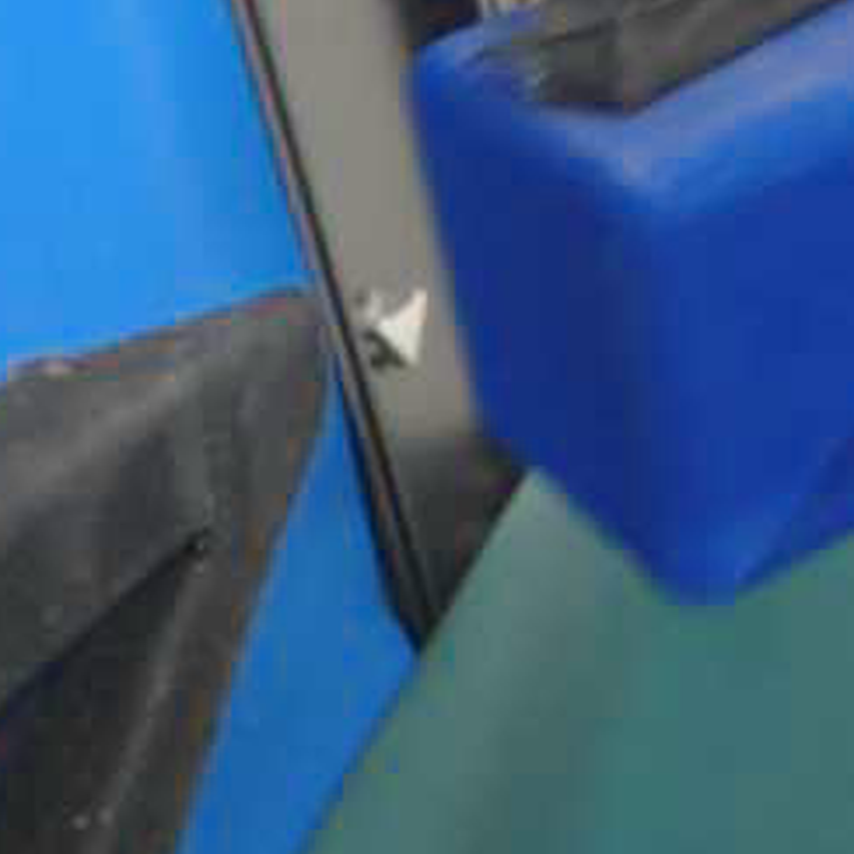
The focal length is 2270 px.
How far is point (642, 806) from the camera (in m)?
0.693
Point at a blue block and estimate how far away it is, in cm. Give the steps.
Location: (747, 299)
Edges: (715, 73), (762, 574)
Apparent size = sqrt((762 - 715)**2 + (574 - 73)**2) = 503 px
Actual size ~ 4.0 cm
Distance from the camera = focal length * actual size / apparent size = 2270 * 4.0 / 503 = 18.1 cm
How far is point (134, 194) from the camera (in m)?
0.598
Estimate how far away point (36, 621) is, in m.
0.105
